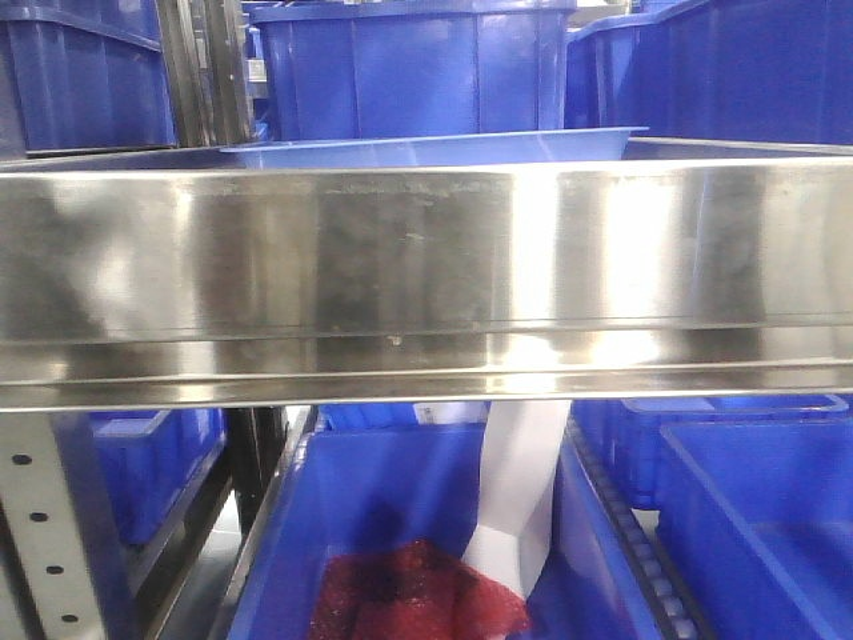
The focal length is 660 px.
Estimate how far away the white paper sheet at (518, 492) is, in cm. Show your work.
Actual span ≈ 9.9 cm
Edges: (481, 486), (554, 498)
Span in the image = √((554 - 481)² + (498 - 486)²) = 74 px
Depth = focal length · actual span / span in the image = 660 · 9.9 / 74 = 88.3 cm
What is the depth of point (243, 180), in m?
0.256
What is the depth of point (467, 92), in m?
0.738
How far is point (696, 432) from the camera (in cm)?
91.5
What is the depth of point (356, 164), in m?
0.489
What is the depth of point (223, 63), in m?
1.011
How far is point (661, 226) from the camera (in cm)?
26.4
